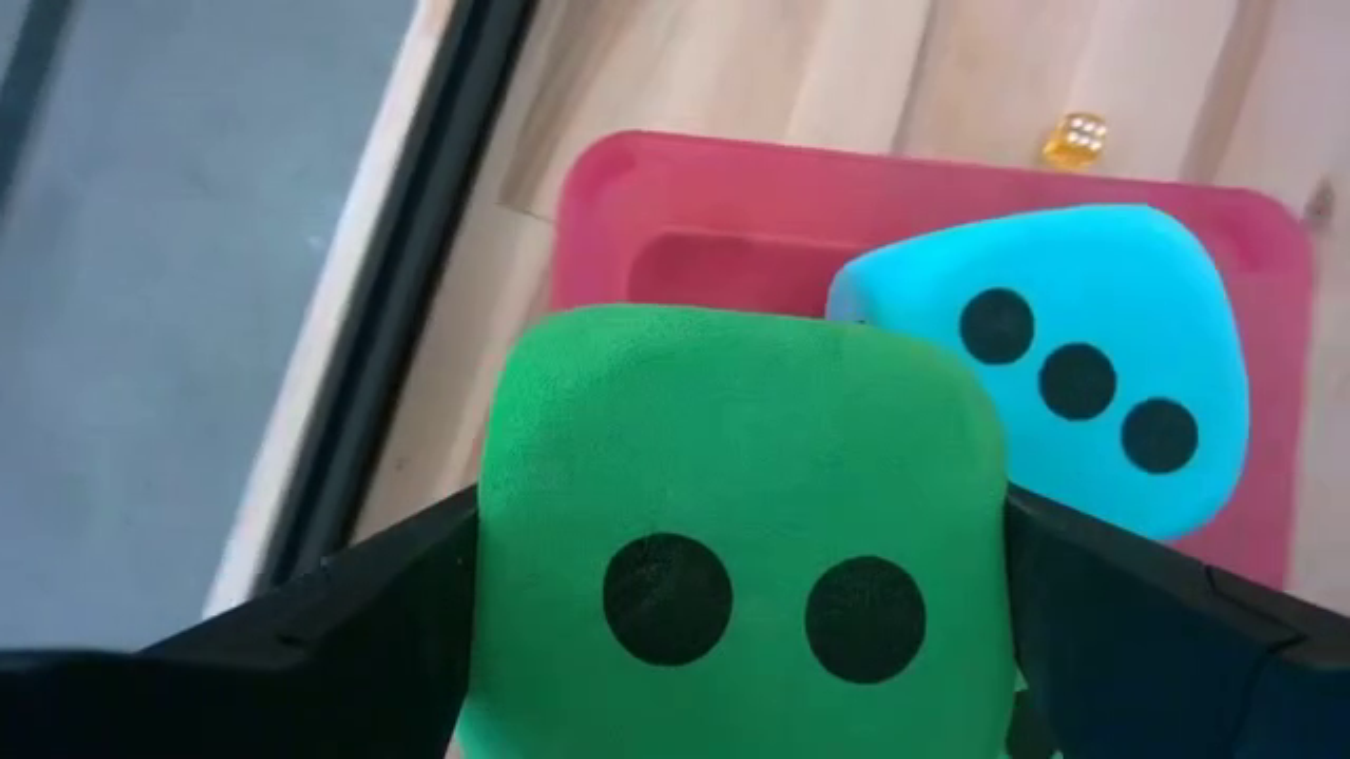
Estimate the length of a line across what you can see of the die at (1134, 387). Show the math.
True span ≈ 8.2 cm
Opposite edges: (957, 228), (1236, 479)
Apparent span = √((1236 − 957)² + (479 − 228)²) = 375 px
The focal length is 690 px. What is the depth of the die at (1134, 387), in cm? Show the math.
Distance from the camera = focal length × true span ÷ apparent span = 690 × 8.2 ÷ 375 = 15.1 cm
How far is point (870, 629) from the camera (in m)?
0.09
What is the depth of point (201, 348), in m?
1.08
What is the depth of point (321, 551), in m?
0.23
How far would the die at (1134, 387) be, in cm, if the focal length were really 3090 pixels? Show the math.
Distance from the camera = focal length × true span ÷ apparent span = 3090 × 8.2 ÷ 375 = 67.6 cm
